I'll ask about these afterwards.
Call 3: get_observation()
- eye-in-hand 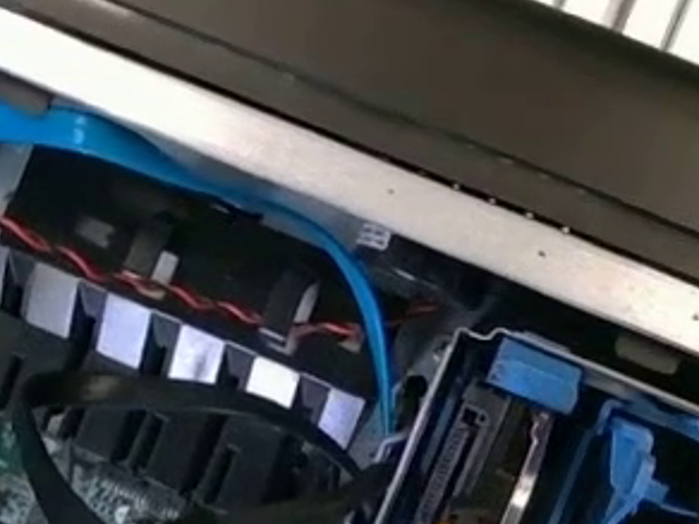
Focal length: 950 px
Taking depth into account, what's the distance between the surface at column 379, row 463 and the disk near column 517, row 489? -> roughly 48 millimeters
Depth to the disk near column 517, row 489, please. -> It's 181 millimeters away.
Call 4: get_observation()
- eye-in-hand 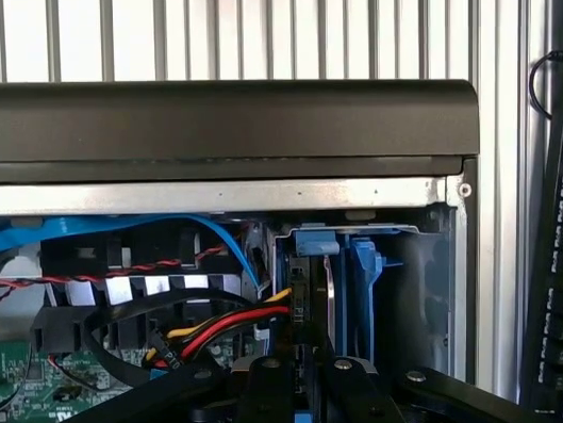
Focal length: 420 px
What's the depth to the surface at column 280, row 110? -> Depth: 151 millimeters.
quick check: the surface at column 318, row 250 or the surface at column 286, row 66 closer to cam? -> The surface at column 318, row 250.
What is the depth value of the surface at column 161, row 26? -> That's 318 millimeters.
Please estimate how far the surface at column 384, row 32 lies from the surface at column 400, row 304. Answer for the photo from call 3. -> Just about 80 millimeters.
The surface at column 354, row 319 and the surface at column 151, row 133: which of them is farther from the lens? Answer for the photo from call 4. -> The more distant is the surface at column 354, row 319.
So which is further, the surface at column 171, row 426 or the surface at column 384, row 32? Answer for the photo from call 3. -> My answer is the surface at column 171, row 426.
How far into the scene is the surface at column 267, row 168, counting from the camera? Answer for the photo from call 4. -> Its depth is about 152 millimeters.
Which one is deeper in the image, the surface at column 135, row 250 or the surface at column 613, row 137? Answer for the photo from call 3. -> The surface at column 135, row 250, I'd say.
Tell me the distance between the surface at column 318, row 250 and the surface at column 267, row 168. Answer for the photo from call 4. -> Close to 39 millimeters.
